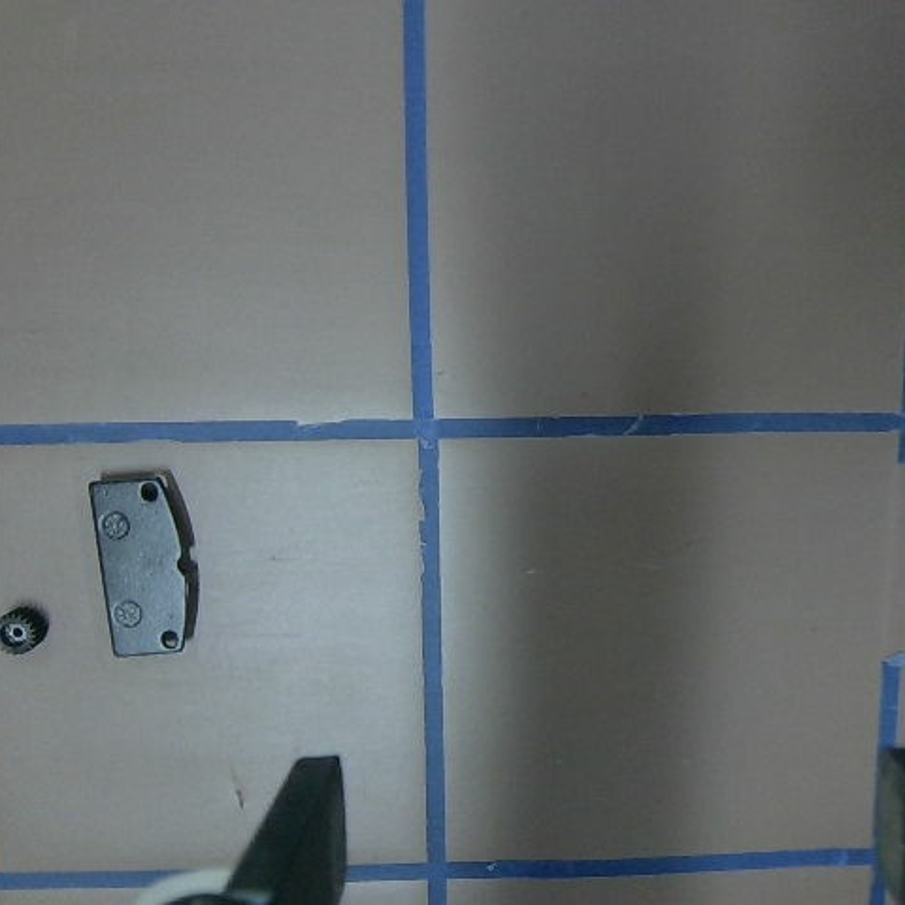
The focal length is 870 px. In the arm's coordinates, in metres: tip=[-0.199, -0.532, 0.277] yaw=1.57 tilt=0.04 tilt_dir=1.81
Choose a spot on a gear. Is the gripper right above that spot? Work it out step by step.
Gear: at (23, 626)
Going straight down, the gripper lands at: (544, 512)
Gap right in the picture ≈ -0.259 m
Gap up in the picture ≈ -0.049 m
Picture right, in the arm's axes = (cos(yaw), sin(yaw)) = (cos(1.57), sin(1.57)) = (0.001, 1.000)
Picture up, in the arm's axes = (-sin(yaw), cos(yaw)) = (-1.000, 0.001)
Move = gap right * picture right + gap up * picture up = -0.259 * (0.001, 1.000) + (-0.049) * (-1.000, 0.001) = (0.049, -0.259) m
Goal = tip + move = (-0.199, -0.532) + (0.049, -0.259) = (-0.150, -0.791) m
Distance to move = sqrt(0.049^2 + (-0.259)^2) = 0.264 m
Lined up (within 0.02 m)? 0.264 >= 0.02, so no
